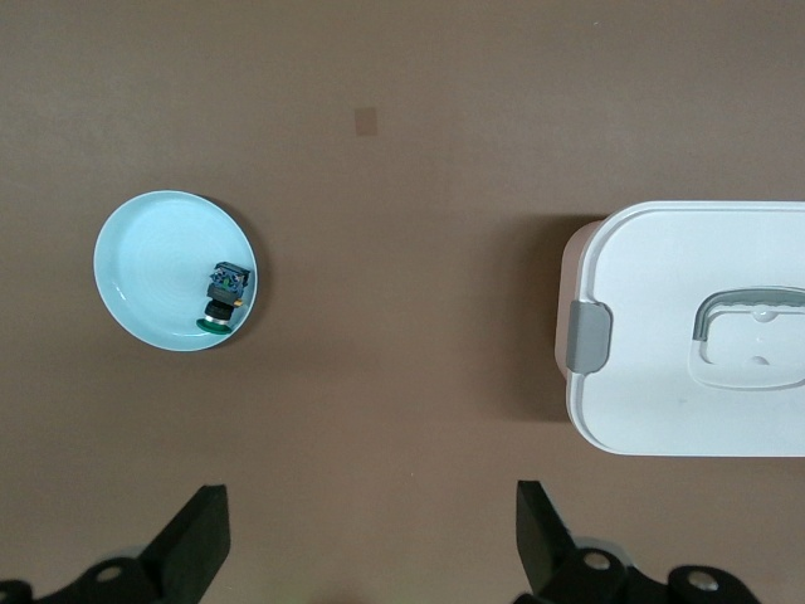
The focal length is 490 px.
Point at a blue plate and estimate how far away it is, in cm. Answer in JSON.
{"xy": [160, 246], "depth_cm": 56.4}
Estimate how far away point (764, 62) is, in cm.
52.5
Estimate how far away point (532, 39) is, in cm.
51.8
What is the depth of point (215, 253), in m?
0.566
